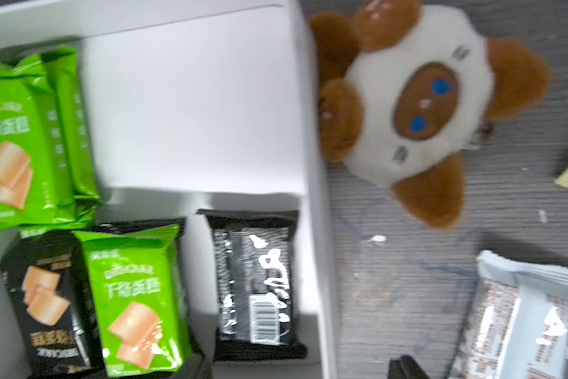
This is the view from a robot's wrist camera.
1. In the gripper's own coordinates, how far up or down is the plush toy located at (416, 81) from its approach axis (metres)?
Up 0.060 meters.
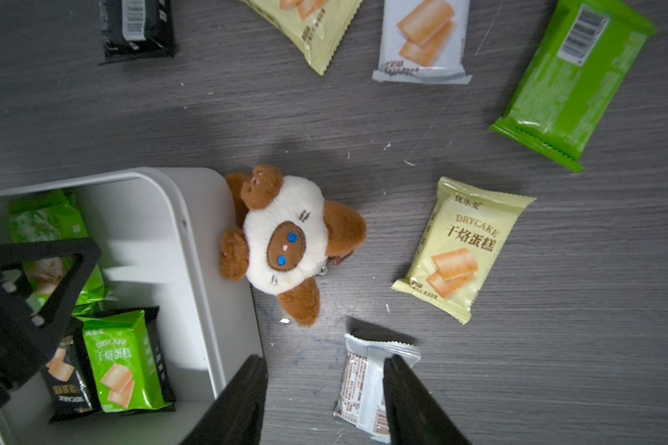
2. In the gripper's own coordinates, how far up or down is the cream-yellow packet located at (474, 215) from its approach axis (metres)?
Up 0.023 meters.
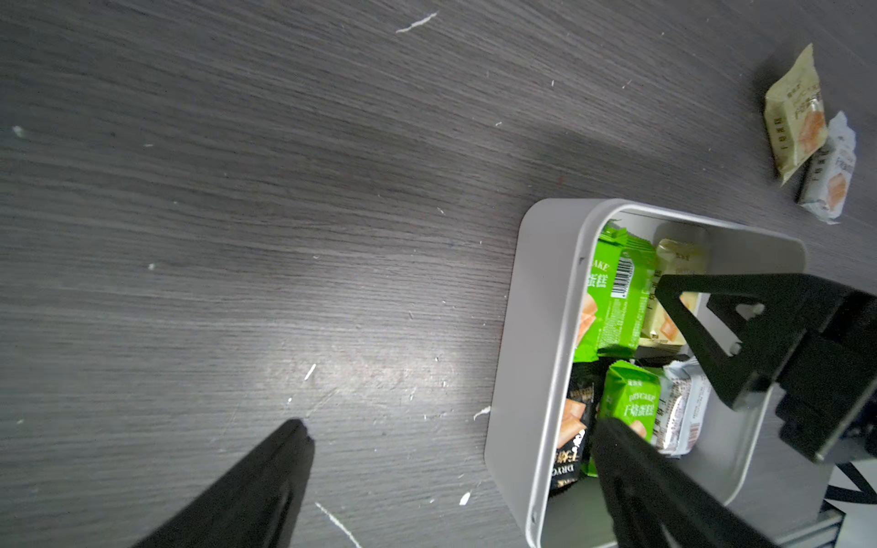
3. In the gripper's own coordinates, how far up or down is the storage box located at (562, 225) from its approach axis (metres)?
Up 0.037 meters.
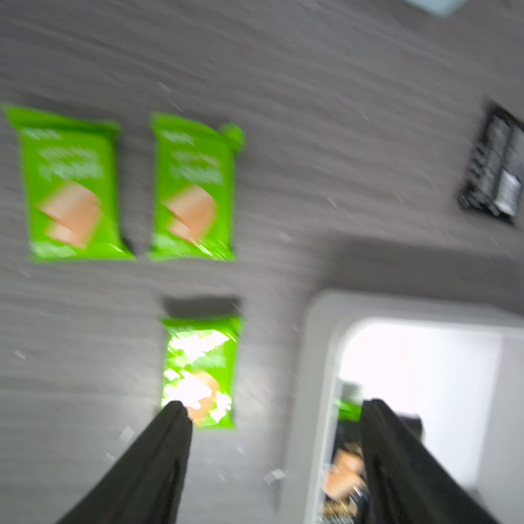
4. In the gripper's own coordinates, how far up or down is the black packet located at (505, 151) from its approach axis (metres)?
Up 0.052 meters.
